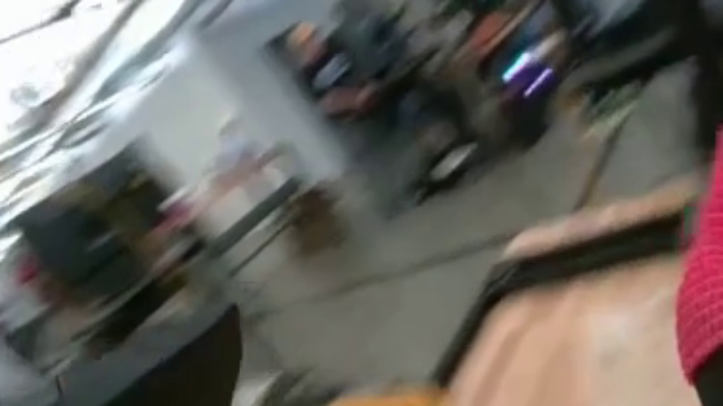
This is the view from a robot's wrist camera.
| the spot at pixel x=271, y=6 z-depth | 5.15 m |
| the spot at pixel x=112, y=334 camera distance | 2.86 m |
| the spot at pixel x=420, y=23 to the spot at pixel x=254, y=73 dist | 1.42 m |
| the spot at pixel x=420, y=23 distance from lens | 4.74 m |
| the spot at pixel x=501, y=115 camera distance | 4.65 m |
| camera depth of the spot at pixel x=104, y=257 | 2.79 m |
